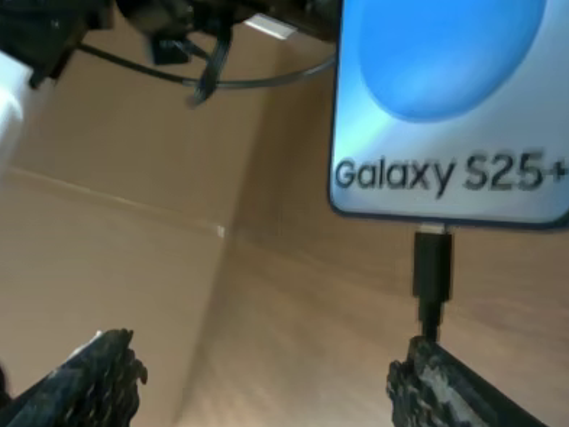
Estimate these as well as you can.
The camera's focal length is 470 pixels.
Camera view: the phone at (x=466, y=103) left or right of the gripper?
right

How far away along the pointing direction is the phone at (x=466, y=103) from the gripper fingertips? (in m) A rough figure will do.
0.05

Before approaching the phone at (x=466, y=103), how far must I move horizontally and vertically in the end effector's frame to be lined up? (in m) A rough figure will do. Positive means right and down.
(0.05, -0.04)

